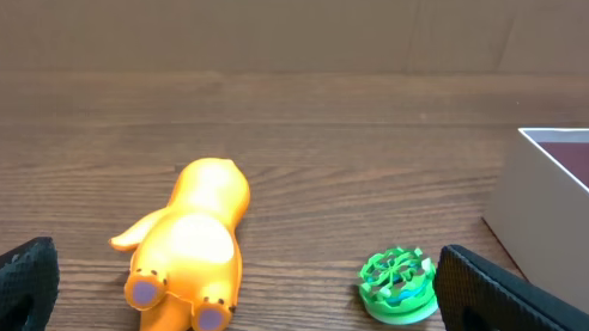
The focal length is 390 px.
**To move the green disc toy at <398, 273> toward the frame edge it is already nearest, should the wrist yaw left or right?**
left

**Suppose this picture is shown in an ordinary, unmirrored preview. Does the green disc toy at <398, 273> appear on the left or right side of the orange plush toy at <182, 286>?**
right

